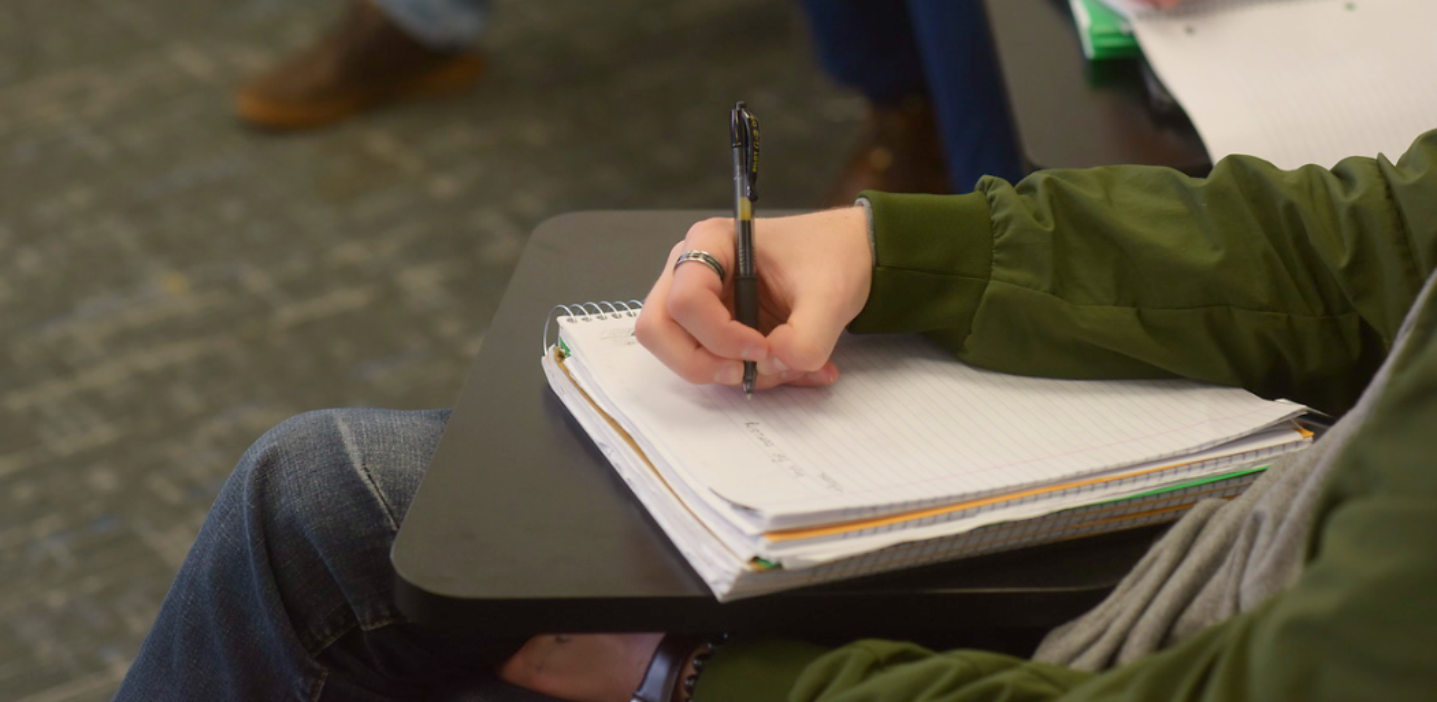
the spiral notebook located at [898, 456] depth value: 80.3 cm.
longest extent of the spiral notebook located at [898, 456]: 30.3 cm.
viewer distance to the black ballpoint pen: 85.6 cm.
